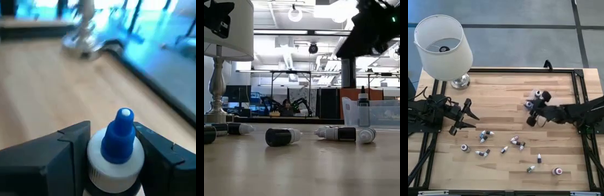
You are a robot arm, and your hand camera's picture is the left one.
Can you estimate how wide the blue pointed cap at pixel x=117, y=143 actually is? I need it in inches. ~0.5 inches
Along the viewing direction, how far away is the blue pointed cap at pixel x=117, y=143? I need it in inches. ~2.7 inches
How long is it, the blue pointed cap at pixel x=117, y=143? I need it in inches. ~0.9 inches
